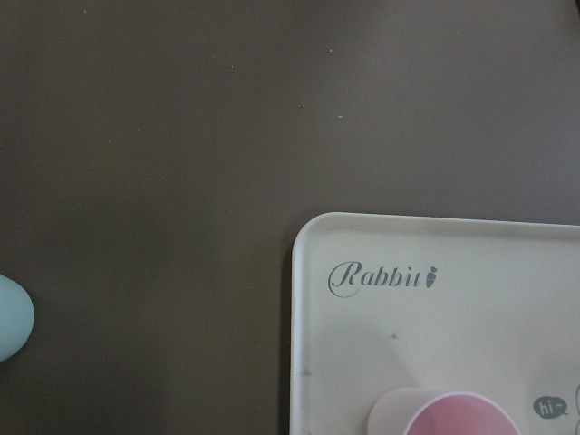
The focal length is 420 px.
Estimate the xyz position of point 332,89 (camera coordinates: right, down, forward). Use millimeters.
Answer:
(35, -111, 358)

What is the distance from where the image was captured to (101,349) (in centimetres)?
28.8

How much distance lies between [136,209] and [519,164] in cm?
32.1

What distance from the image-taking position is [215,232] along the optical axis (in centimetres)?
31.7

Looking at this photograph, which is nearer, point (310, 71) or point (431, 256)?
point (431, 256)

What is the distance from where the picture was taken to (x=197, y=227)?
316mm

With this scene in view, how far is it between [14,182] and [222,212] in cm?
15.1

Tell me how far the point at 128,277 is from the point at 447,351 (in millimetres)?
242

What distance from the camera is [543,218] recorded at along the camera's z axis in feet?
1.174

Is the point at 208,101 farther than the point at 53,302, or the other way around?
the point at 208,101

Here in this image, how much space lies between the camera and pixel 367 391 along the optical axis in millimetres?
305

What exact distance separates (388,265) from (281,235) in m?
0.086

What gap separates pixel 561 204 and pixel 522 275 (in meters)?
0.078

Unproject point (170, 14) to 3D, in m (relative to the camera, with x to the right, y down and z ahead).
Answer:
(-0.100, -0.173, 0.353)

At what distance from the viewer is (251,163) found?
0.333 metres

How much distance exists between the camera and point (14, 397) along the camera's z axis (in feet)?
0.901

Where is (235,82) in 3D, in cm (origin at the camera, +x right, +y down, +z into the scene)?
(-4.5, -11.3, 34.7)

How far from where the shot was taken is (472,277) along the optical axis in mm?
335

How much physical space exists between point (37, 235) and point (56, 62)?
0.138 metres

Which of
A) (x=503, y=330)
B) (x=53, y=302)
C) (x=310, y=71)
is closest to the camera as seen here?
(x=53, y=302)

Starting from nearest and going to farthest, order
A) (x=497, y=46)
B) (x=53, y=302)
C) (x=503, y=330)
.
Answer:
(x=53, y=302), (x=503, y=330), (x=497, y=46)

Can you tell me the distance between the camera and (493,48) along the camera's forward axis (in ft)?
1.280

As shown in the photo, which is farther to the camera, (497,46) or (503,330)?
(497,46)
